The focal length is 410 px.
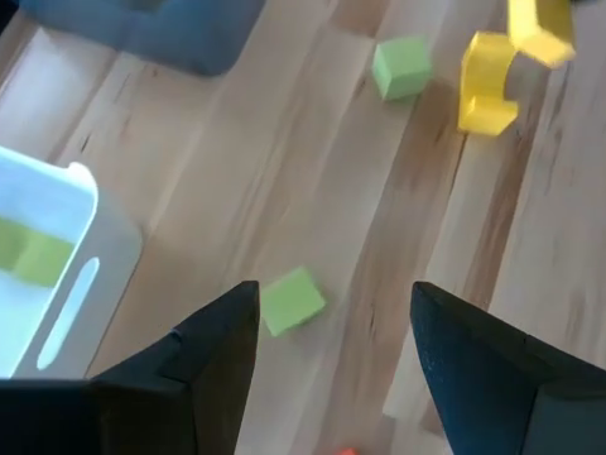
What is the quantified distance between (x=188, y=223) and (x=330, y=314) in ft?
0.370

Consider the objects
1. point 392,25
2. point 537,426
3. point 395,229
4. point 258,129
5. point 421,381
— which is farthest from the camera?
point 392,25

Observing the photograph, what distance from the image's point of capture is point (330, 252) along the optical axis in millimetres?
272

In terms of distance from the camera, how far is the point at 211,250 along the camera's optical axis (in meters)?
0.274

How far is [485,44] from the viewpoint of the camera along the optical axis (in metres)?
0.281

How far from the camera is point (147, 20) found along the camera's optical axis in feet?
0.846

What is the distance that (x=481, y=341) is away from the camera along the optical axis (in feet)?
0.242

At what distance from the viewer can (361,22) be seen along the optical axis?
0.320 m

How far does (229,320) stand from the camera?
80mm

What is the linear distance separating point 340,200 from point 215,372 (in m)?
0.224

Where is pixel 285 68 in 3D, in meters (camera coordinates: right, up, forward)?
(-0.013, 0.120, 0.309)

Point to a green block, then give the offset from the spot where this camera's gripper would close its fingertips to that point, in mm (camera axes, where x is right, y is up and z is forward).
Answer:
(292,300), offset (-17, -24, 138)

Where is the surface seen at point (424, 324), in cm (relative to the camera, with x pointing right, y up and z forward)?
(2.9, -2.3, 9.7)

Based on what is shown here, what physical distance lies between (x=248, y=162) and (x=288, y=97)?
0.192 ft

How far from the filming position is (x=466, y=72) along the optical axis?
0.965 ft

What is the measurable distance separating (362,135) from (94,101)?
201 millimetres

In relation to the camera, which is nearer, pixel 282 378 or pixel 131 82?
pixel 282 378
